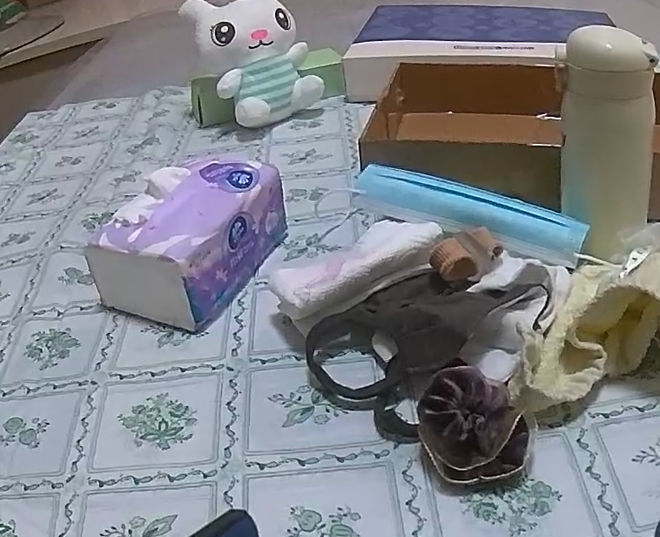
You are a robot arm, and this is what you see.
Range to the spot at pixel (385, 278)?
~0.439 m

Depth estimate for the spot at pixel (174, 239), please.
~0.444 m

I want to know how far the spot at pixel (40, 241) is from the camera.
~0.597 m

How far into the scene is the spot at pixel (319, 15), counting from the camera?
~1.161 m

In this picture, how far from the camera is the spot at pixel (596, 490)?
~0.311 m

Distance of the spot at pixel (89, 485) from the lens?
~0.360 m

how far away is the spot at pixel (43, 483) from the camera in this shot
~0.364 m

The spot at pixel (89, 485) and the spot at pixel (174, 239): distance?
~0.173 m

